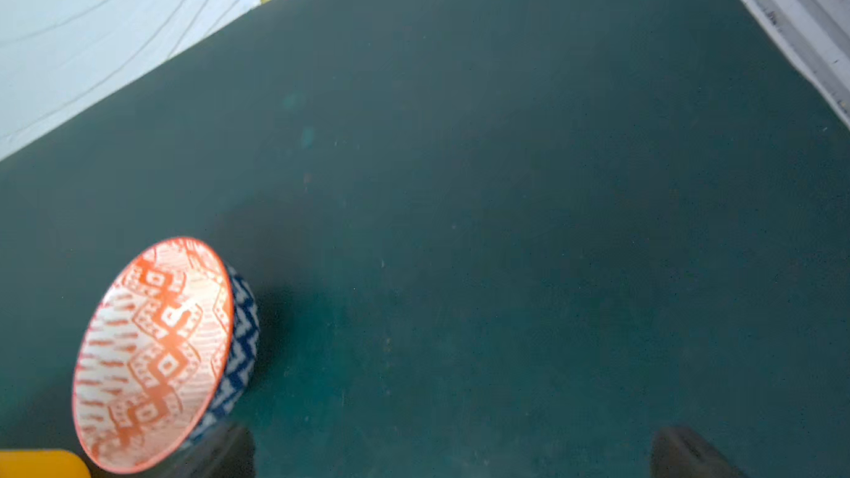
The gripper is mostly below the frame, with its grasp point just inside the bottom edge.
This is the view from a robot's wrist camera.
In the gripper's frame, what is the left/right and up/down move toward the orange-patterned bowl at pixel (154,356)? Shift 7.6 in to the left and 4.5 in down.
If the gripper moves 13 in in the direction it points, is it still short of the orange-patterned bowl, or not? no
